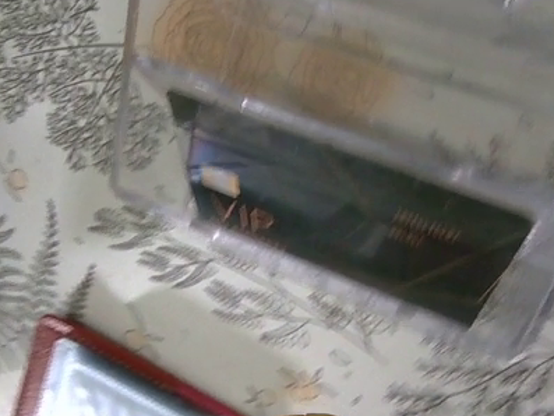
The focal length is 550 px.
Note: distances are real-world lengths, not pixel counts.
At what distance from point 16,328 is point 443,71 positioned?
7.16 inches

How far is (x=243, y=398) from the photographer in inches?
7.16

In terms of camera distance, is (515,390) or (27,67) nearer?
(515,390)

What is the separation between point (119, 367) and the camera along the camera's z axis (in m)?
0.190

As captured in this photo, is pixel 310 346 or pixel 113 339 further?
pixel 113 339

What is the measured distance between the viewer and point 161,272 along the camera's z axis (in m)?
0.188

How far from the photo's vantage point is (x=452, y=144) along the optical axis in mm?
149

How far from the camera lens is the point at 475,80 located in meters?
0.145

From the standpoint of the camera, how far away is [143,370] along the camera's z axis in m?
0.191

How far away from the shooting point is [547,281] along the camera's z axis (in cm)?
14.4

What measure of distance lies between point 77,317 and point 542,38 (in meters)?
0.177

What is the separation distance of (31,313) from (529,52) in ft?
0.631

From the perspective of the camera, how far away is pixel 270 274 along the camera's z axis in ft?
0.568

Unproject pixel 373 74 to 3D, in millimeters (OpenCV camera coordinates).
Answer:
(27, -37, 155)

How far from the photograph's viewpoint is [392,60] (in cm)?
15.2

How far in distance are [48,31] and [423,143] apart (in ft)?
0.437

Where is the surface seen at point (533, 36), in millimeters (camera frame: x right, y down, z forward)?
(66, -44, 139)

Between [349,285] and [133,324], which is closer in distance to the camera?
[349,285]

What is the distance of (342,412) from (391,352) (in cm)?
2.7

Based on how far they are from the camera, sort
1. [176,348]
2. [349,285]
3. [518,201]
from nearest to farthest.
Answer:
[518,201], [349,285], [176,348]

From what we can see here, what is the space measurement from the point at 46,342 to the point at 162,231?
0.218 feet

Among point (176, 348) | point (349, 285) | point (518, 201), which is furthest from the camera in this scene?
point (176, 348)

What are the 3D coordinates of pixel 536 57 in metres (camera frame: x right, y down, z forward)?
(0.067, -0.039, 0.139)
